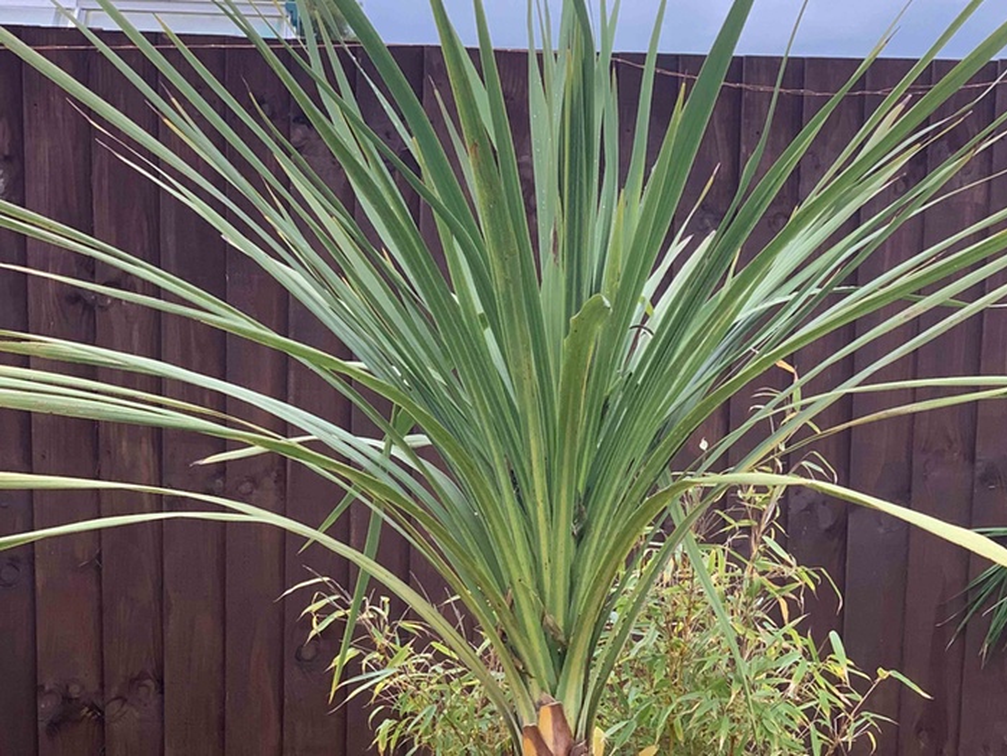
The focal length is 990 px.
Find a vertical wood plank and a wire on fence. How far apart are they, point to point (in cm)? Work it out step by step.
Vertical wood plank: at (805, 504), depth ≈ 160.5 cm
Wire on fence: at (758, 85), depth ≈ 156.9 cm
Gap across the image ≈ 67.6 cm
Depth gap = 160.5 - 156.9 = 3.6 cm
Straight-line distance = sqrt(gap across the image^2 + depth gap^2) = sqrt(67.6^2 + 3.6^2) = 67.7 cm
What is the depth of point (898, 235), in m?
1.577
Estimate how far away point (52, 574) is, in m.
1.591
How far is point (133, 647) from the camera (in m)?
1.610
